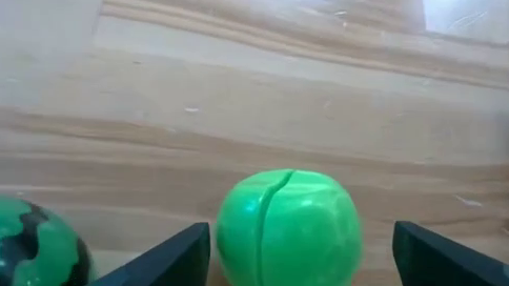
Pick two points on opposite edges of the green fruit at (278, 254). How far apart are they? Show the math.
Physical size: about 4.6 cm
Endpoints: (220, 254), (361, 254)
Apparent size = 361 - 220 = 141 px
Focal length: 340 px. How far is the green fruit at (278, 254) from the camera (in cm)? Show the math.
Depth = focal length * physical size / apparent size = 340 * 4.6 / 141 = 11.1 cm
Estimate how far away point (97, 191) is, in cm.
13.7
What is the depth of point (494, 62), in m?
0.199
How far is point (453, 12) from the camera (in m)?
0.204
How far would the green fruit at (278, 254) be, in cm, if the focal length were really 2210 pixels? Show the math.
Depth = focal length * physical size / apparent size = 2210 * 4.6 / 141 = 72.1 cm
